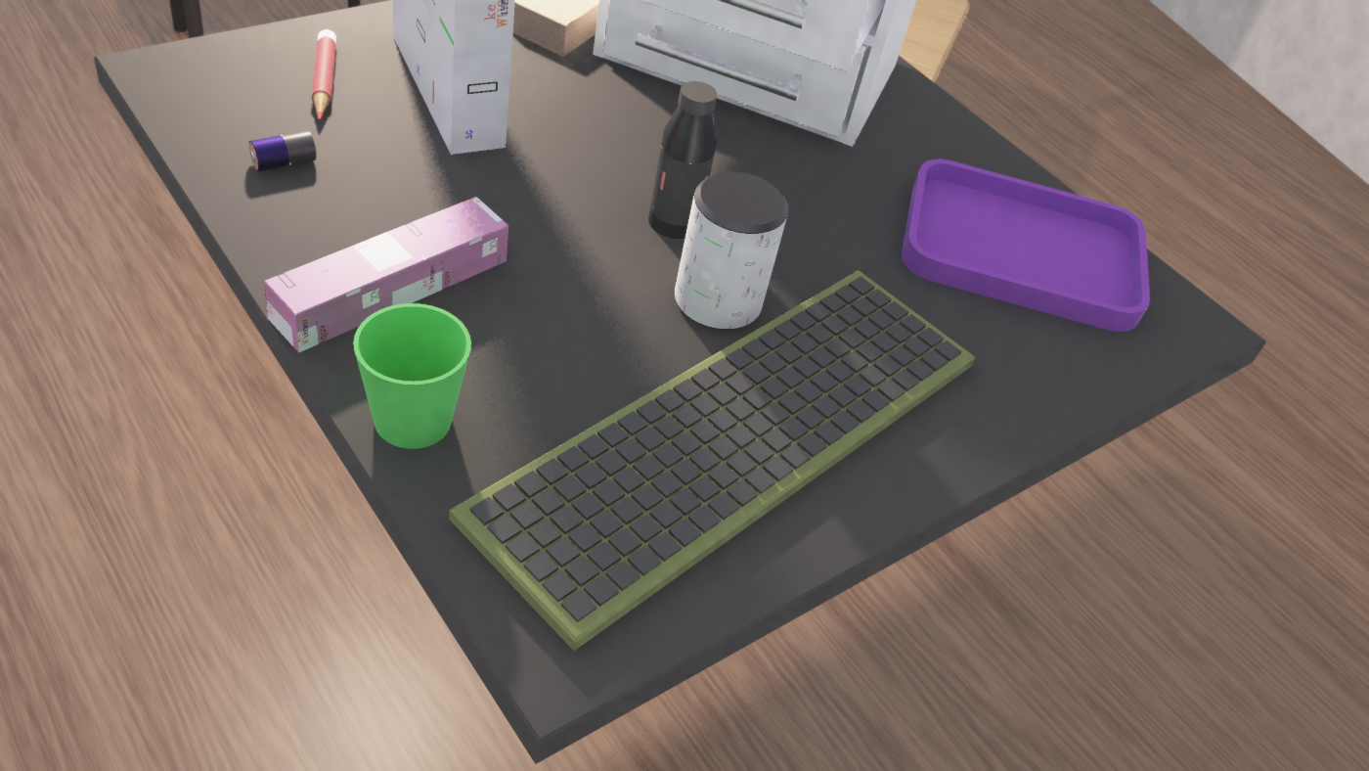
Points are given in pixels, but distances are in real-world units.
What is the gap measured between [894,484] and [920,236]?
30.6 centimetres

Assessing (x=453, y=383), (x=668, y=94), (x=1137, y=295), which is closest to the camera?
(x=453, y=383)

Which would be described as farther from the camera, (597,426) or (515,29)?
(515,29)

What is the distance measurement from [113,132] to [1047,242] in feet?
6.472

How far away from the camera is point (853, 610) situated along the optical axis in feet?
6.268

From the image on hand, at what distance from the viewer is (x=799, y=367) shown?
962 mm

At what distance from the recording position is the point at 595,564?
2.645 feet

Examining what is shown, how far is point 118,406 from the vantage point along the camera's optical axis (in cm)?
195.7

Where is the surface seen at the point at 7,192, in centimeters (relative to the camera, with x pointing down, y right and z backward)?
(-35.5, -124.6, -225.5)

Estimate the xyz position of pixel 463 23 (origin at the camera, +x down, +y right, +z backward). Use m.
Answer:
(-0.299, -0.183, -1.015)

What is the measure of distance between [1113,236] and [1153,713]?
3.247 ft

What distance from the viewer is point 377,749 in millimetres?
1632

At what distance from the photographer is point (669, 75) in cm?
122.8

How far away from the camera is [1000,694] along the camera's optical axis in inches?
72.71

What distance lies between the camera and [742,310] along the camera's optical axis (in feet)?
3.237

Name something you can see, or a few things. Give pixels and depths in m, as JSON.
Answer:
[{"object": "battery", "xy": [283, 151], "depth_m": 1.039}, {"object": "tray", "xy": [1028, 245], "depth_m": 1.145}]

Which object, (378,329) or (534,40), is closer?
(378,329)

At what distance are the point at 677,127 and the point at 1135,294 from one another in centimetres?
44.5
